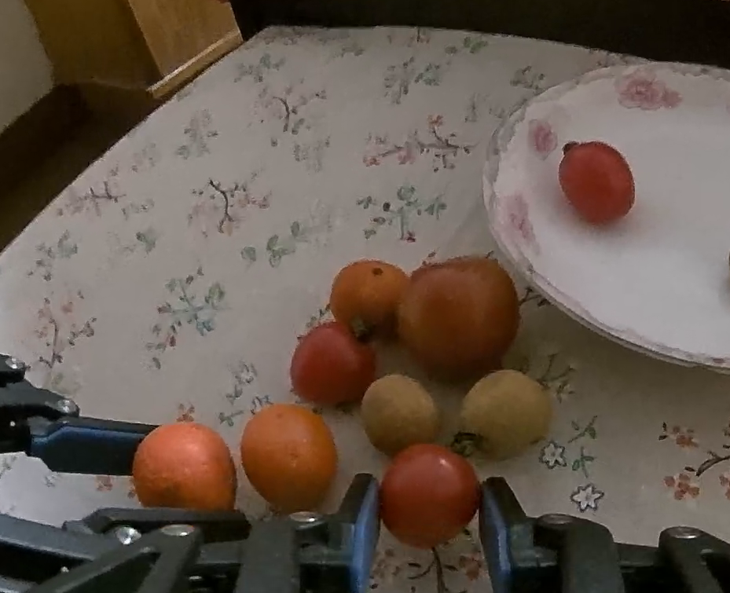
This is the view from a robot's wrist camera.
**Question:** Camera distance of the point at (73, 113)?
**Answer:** 112.7 centimeters.

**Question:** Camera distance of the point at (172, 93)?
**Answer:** 84.7 centimeters.

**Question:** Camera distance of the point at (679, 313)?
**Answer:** 19.3 centimeters.

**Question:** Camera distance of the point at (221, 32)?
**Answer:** 87.0 centimeters.

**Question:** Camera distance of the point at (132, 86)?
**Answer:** 86.5 centimeters.

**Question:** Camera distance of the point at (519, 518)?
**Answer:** 10.7 centimeters.

